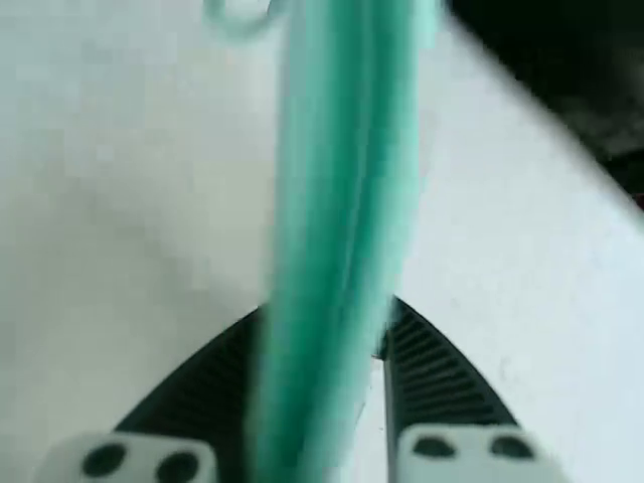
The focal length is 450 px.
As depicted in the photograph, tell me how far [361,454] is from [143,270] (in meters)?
0.146

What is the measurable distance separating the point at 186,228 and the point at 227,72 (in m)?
0.107

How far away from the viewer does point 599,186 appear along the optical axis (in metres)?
0.424

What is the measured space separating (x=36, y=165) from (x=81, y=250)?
4.6 centimetres

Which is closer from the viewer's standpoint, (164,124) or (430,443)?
(430,443)

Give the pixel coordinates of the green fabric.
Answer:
(337, 192)

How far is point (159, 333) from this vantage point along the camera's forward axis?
0.216 metres

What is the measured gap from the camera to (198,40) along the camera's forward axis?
0.279m

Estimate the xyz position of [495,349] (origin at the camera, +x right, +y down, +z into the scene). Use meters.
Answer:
(0.109, 0.072, 0.302)

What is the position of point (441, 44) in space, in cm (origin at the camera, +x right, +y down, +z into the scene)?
(9.4, -16.8, 38.9)

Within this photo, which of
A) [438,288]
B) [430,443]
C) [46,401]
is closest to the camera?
[430,443]

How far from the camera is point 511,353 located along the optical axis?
0.308m

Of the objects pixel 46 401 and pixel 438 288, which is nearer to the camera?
pixel 46 401

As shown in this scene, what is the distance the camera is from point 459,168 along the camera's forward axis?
0.346 meters

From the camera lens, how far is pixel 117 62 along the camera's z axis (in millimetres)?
250

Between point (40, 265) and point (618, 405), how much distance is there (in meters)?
0.388

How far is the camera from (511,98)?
408mm

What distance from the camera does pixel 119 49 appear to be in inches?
9.96
